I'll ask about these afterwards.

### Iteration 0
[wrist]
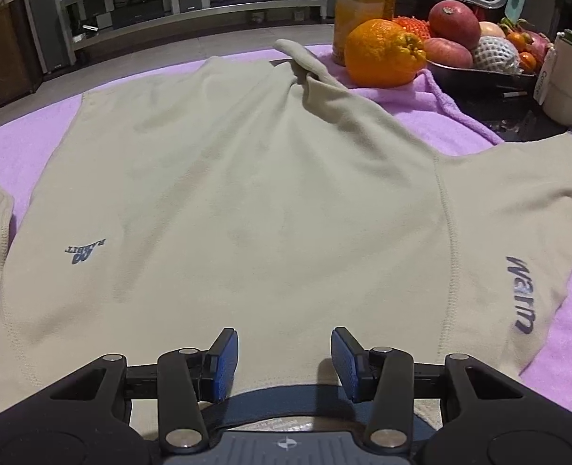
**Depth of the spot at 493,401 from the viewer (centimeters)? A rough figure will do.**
6 cm.

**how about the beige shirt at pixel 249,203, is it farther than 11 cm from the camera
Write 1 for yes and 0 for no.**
1

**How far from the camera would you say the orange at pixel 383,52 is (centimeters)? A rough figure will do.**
34 cm.

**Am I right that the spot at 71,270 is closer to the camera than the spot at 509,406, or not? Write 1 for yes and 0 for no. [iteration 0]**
0


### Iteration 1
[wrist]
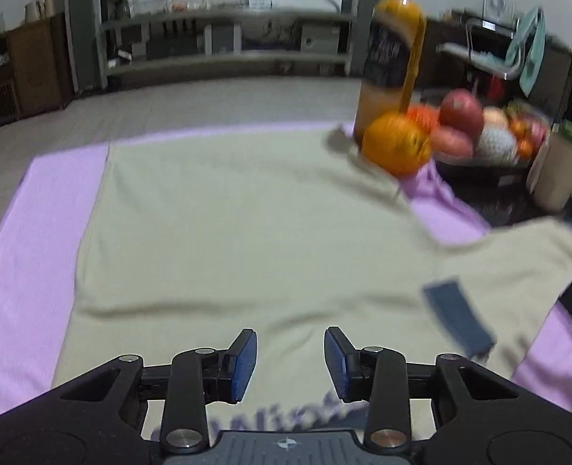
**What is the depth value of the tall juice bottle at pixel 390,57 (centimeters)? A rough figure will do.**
46 cm.

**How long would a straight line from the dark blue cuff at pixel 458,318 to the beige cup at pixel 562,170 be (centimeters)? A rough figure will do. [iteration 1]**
39 cm.

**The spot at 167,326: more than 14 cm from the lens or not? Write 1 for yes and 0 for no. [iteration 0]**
1


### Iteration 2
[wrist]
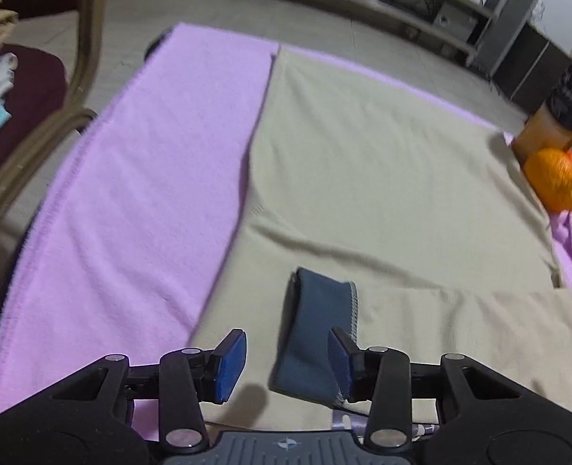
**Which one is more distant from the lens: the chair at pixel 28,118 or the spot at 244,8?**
The spot at 244,8.

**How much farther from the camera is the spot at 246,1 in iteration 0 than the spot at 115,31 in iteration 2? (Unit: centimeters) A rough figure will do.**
68 cm.

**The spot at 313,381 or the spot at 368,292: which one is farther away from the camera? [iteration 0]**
The spot at 368,292.


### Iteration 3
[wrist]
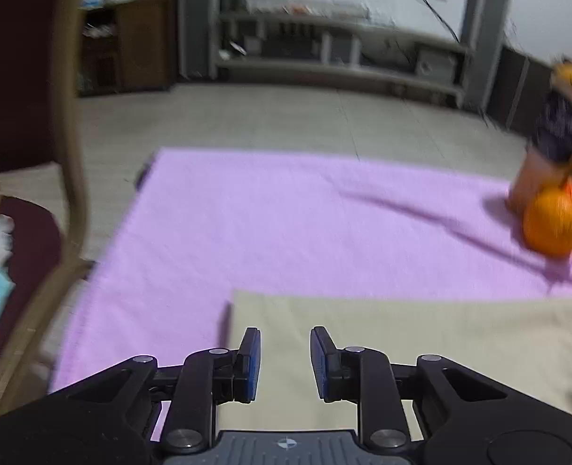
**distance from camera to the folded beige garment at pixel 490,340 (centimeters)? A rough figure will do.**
29 cm.

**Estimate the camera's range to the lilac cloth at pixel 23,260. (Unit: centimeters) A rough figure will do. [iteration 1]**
33 cm.

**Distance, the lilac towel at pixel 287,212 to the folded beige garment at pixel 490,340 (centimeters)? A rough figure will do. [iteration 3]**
28 cm.

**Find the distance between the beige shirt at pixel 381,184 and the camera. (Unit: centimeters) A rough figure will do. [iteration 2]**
34 cm.

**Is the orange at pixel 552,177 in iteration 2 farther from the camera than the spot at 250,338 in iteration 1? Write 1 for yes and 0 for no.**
1

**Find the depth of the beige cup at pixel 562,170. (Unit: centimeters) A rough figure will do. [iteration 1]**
45 cm.

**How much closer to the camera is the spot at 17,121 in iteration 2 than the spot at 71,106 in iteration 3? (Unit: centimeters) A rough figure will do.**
10 cm.

